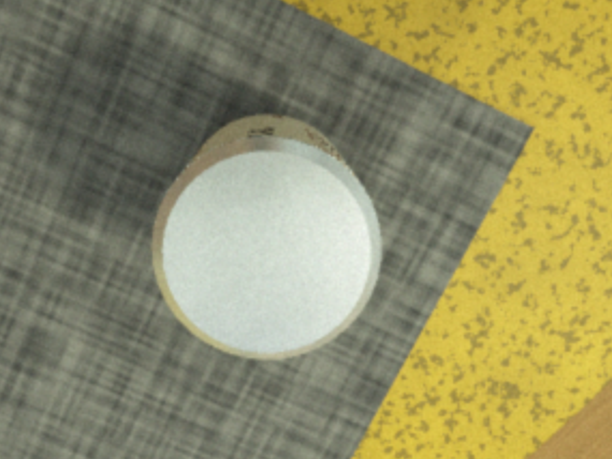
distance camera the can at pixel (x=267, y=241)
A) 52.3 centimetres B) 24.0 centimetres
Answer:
B
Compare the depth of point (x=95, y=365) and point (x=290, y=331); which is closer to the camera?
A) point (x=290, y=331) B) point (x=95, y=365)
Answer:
A
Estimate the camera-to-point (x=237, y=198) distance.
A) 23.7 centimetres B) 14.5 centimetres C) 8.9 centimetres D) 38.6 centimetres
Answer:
A
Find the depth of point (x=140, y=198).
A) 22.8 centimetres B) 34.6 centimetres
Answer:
B
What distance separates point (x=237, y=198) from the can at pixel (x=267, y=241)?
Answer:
1.7 centimetres.
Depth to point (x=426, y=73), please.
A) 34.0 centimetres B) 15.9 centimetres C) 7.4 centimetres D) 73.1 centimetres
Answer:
A
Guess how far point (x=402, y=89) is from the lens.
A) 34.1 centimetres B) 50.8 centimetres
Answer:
A
